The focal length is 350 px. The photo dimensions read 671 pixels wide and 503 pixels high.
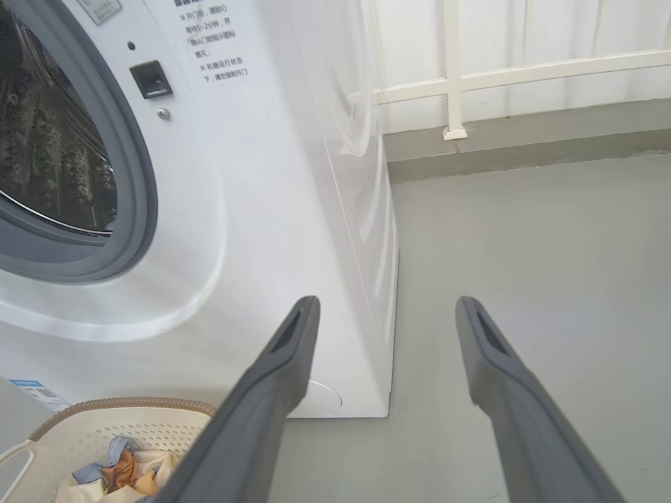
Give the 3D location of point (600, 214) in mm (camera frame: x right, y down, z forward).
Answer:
(548, -76, 645)

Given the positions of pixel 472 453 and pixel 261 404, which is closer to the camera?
pixel 261 404

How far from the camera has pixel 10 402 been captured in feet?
2.206

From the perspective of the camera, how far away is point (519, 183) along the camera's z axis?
0.806m

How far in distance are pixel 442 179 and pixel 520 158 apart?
0.208 m

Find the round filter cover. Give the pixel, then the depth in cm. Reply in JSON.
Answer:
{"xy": [321, 399], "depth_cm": 43.3}

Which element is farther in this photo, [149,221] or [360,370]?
[360,370]

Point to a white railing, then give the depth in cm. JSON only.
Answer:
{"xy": [558, 66], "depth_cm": 80.2}

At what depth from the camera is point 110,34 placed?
222 mm

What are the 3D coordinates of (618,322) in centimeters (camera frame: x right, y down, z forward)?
(42.4, 10.7, 46.3)

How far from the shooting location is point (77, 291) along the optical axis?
39.8 cm

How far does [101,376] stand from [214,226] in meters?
0.331

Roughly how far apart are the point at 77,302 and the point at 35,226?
11.0cm

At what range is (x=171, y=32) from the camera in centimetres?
19.7

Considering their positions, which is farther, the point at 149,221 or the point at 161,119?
the point at 149,221

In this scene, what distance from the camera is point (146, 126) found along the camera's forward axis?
258 mm

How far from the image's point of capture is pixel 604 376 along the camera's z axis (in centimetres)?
41.3

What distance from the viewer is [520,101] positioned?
941 mm

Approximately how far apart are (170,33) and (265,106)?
0.203 ft
